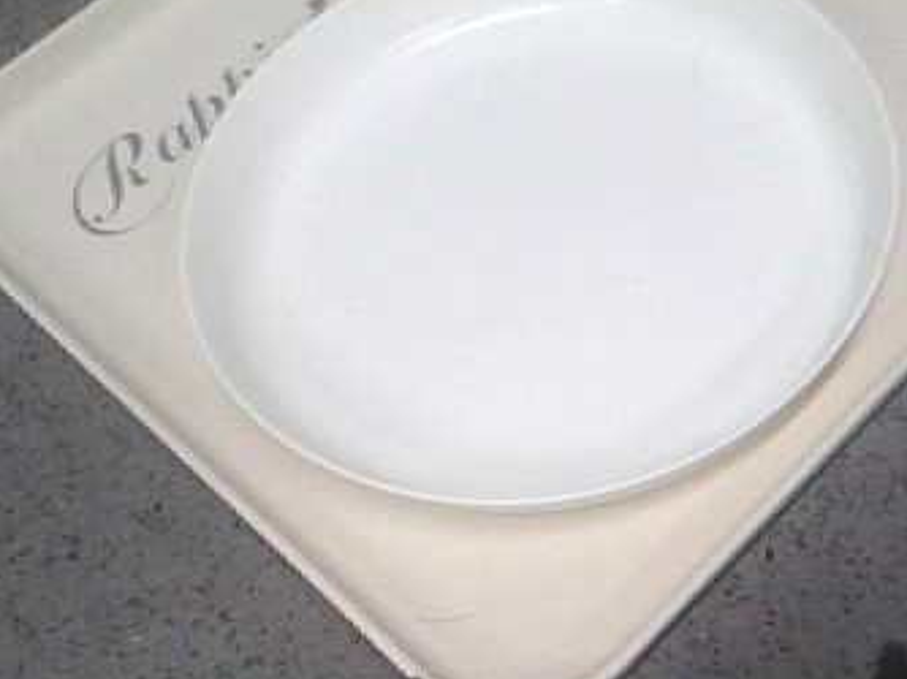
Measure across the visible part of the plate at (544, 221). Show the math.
Actual size ≈ 18.4 cm
Edge pixels: (186, 219), (894, 219)
Apparent size = 894 − 186 = 708 px
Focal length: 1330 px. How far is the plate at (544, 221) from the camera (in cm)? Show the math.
Distance = focal length × actual size / apparent size = 1330 × 18.4 / 708 = 34.6 cm
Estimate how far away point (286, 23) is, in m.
0.41
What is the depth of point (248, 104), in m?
0.37
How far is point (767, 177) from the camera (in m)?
0.36
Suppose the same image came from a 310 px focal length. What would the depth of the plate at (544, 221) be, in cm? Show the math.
Distance = focal length × actual size / apparent size = 310 × 18.4 / 708 = 8.1 cm
